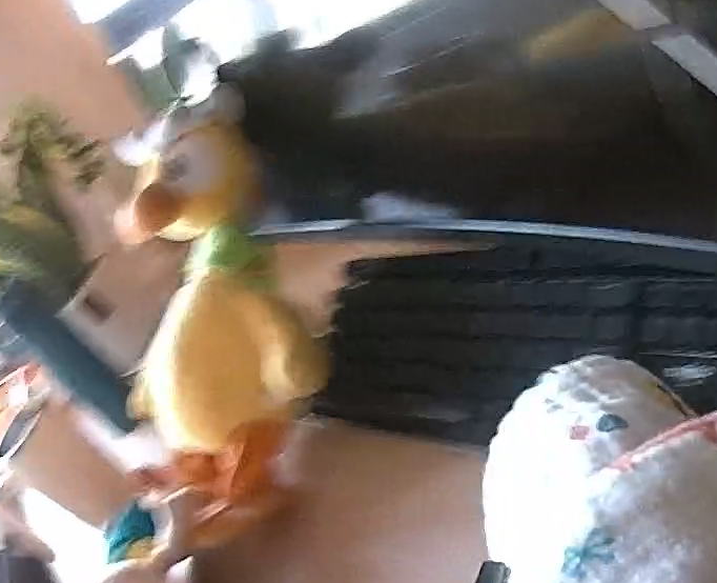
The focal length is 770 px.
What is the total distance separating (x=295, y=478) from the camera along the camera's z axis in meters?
0.53

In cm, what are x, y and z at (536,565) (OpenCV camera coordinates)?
(2.1, 3.3, 9.0)

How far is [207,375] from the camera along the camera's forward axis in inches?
18.14

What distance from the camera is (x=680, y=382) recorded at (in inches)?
13.06

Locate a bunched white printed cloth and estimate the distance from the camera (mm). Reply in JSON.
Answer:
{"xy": [714, 509], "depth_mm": 87}

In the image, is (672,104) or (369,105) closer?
(672,104)

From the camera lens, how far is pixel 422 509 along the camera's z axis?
1.403 feet

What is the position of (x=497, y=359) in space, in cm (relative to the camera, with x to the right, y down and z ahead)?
(7.5, 3.7, 41.9)

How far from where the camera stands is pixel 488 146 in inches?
15.30

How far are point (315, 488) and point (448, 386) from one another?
0.13 metres

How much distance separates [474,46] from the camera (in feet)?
1.12

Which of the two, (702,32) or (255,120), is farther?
(255,120)

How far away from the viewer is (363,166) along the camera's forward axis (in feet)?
1.62

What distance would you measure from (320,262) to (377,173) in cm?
15.8

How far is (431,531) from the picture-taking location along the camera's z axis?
41.0cm

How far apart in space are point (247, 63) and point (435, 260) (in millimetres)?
183

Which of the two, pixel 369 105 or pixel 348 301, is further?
pixel 348 301

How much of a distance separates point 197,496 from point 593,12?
36.2 cm
